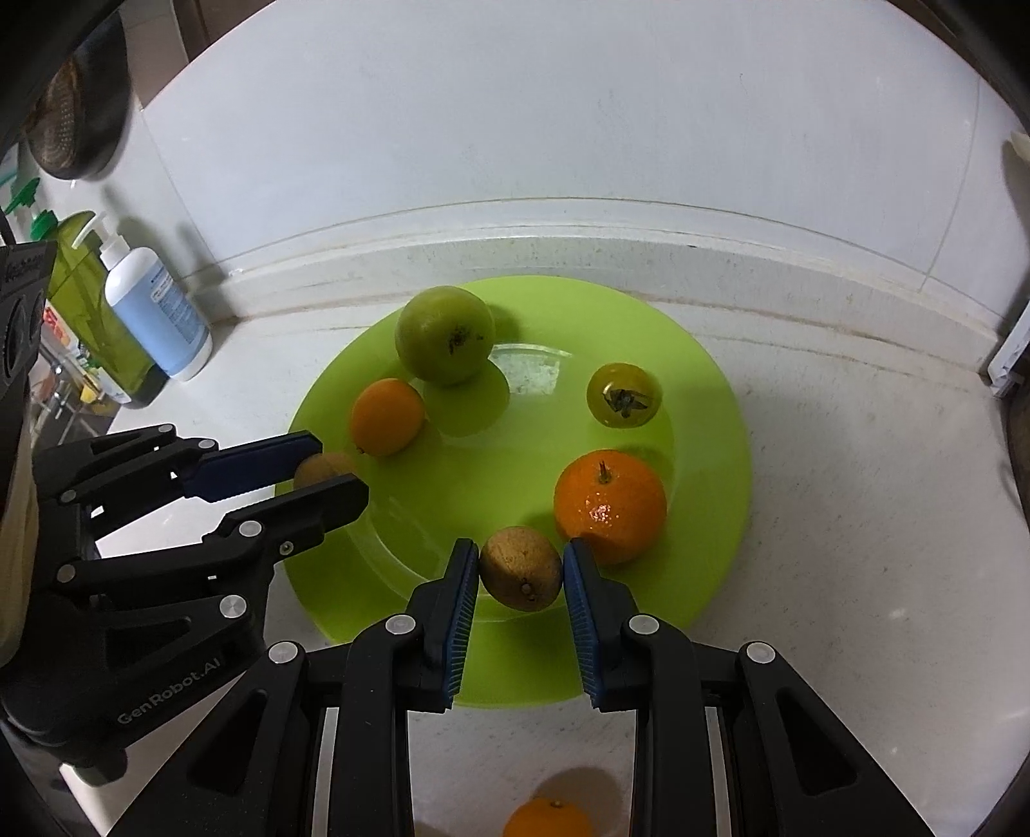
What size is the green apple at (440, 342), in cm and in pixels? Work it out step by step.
Physical size ≈ 4.8 cm
Endpoints: (425, 380), (463, 289)
Size in the image = √((463 - 425)² + (380 - 289)²) = 99 px
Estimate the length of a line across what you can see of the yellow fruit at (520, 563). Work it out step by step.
Physical size ≈ 2.6 cm
Endpoints: (520, 526), (520, 610)
Size in the image = 610 - 526 = 84 px
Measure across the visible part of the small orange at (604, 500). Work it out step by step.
Physical size ≈ 4.1 cm
Endpoints: (564, 470), (656, 539)
Size in the image = √((656 - 564)² + (539 - 470)²) = 115 px
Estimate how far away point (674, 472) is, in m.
0.157
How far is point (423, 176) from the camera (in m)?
0.199
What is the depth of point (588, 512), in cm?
13.0
